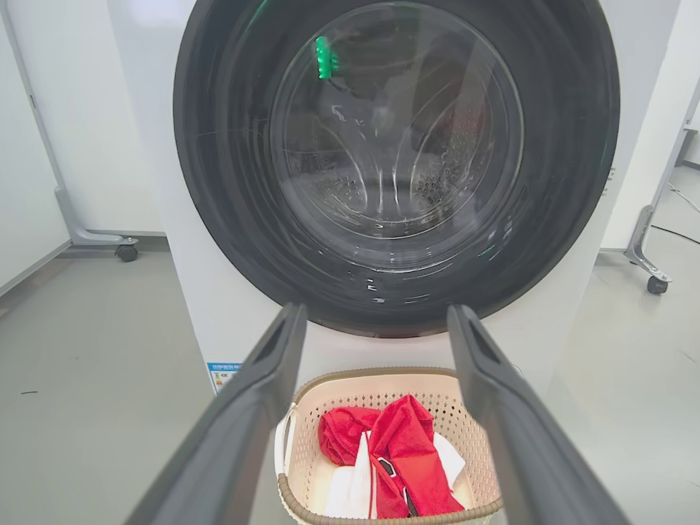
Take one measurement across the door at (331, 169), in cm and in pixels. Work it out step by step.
Real size: about 46.0 cm
Opposite edges: (182, 169), (609, 169)
Size in pixels = 609 - 182 = 427 px
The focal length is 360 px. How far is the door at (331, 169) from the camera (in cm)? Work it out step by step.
Distance = focal length * real size / size in pixels = 360 * 46.0 / 427 = 38.8 cm
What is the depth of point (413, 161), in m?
0.448
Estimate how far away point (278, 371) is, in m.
0.076
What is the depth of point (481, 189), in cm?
45.9
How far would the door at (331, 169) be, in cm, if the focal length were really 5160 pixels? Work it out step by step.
Distance = focal length * real size / size in pixels = 5160 * 46.0 / 427 = 555.9 cm
